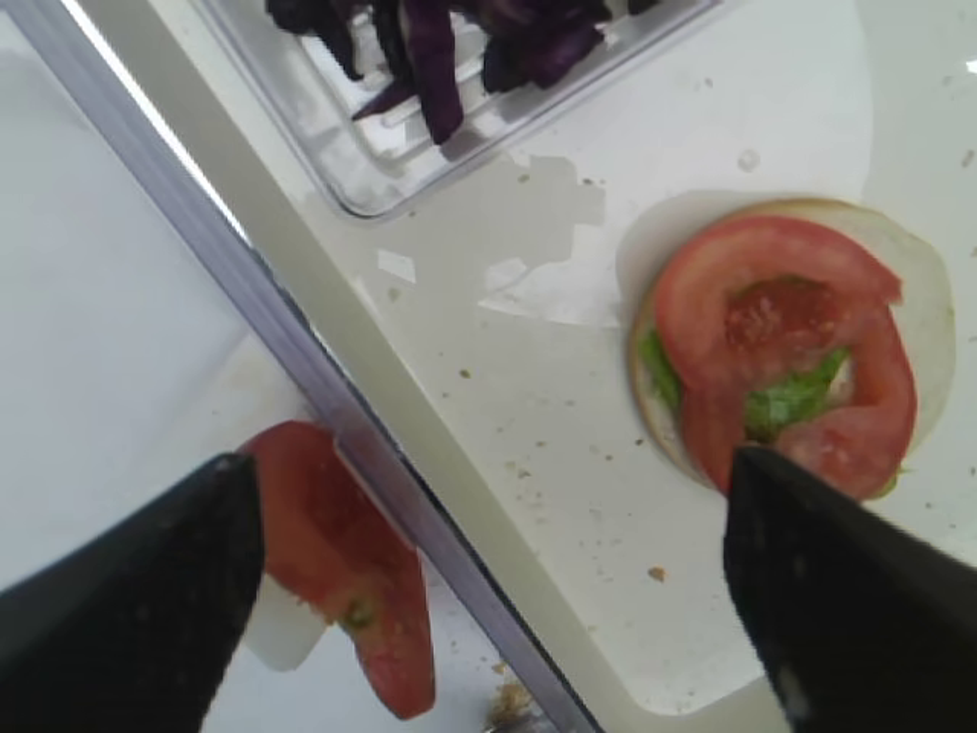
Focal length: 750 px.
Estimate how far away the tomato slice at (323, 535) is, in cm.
20.7
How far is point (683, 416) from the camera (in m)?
0.218
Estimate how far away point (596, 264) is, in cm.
21.9
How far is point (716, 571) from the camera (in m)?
0.257
